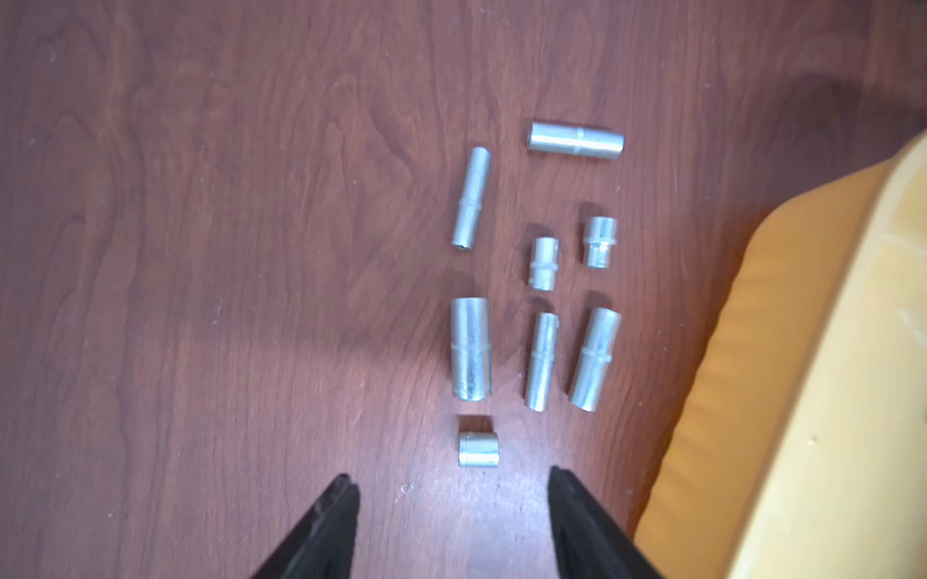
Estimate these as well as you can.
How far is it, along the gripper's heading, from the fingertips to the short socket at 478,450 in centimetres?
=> About 4.8 cm.
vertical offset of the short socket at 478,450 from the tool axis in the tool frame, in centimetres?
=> Down by 4.8 cm.
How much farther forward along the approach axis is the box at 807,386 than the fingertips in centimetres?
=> About 2.4 cm.
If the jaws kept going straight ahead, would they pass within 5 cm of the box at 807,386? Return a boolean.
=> False
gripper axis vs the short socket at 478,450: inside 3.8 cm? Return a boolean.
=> False
